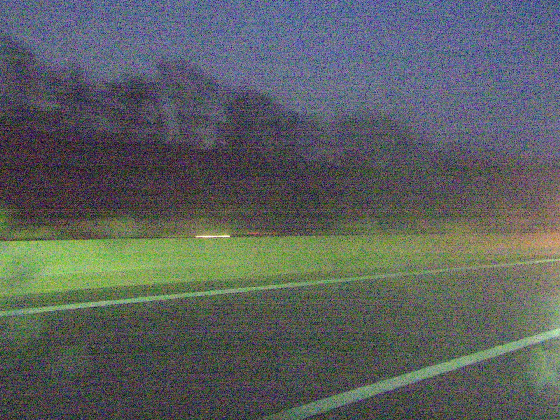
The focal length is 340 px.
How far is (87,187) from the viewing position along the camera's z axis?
102ft

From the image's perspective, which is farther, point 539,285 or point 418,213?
point 418,213

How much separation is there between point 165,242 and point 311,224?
1224 inches

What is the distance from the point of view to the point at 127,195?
32858mm

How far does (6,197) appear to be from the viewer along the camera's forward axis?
28563mm

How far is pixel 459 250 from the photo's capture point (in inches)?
483

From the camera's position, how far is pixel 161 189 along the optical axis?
34754 mm

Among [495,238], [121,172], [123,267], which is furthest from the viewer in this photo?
[121,172]

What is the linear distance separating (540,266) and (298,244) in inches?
290

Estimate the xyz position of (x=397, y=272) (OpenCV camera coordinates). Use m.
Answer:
(3.00, 1.54, 8.76)

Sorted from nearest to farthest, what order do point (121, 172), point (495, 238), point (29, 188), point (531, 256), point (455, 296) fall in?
point (455, 296), point (531, 256), point (495, 238), point (29, 188), point (121, 172)

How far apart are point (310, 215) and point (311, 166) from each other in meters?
14.4

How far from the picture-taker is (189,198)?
35006 millimetres

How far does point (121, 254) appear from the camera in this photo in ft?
22.7

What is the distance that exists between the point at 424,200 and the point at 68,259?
164 ft

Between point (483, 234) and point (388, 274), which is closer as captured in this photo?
point (388, 274)

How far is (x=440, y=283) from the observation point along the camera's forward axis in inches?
297

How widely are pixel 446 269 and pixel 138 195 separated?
98.4ft

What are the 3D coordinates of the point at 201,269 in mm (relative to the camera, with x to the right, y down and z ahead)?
(-1728, 1252, 7556)

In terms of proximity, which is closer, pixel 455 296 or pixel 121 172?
pixel 455 296

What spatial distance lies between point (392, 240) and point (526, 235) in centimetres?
811

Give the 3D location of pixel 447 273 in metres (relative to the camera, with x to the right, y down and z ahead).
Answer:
(4.23, 1.55, 8.69)

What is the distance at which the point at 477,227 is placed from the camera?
44.2ft
